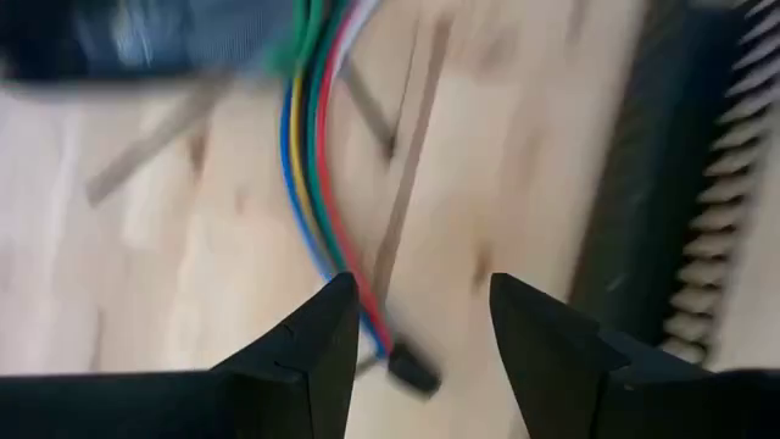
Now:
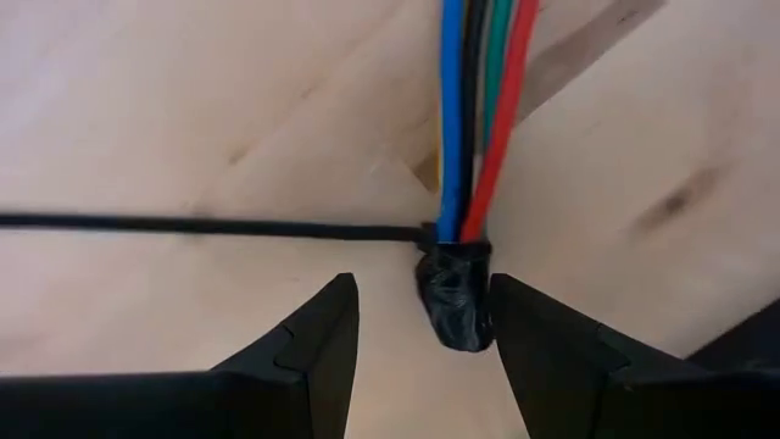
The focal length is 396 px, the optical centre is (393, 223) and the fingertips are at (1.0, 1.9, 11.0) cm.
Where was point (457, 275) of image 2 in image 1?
[403, 359]
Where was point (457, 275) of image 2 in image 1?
[403, 359]
